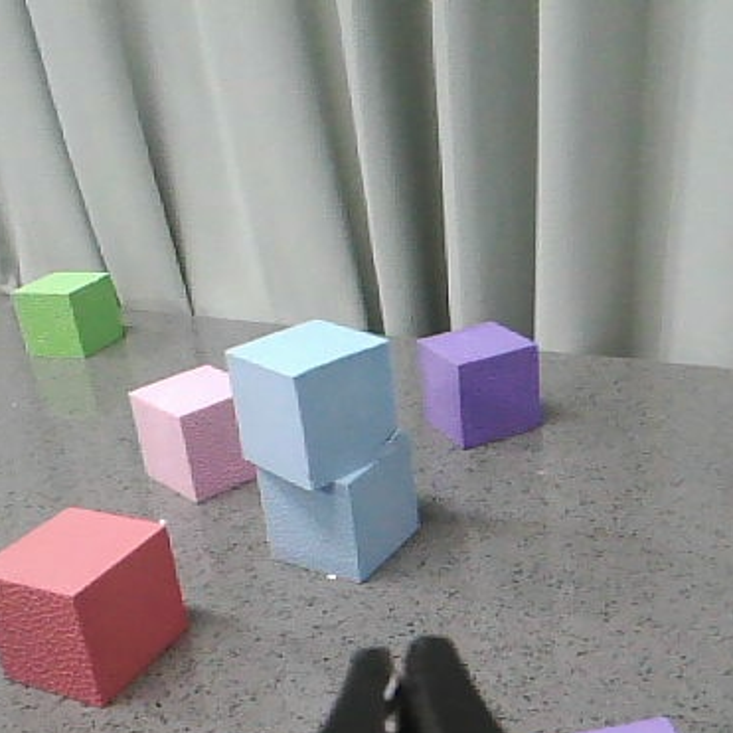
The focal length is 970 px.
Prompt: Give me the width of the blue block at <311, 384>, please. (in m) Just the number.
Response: 0.079

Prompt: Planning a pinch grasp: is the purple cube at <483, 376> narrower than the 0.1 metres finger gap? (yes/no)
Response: Yes.

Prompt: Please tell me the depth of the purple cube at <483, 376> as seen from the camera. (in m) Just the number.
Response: 0.617

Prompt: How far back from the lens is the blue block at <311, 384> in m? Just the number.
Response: 0.455

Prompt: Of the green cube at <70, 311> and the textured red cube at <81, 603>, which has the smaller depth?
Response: textured red cube

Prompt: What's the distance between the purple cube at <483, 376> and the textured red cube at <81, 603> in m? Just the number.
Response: 0.299

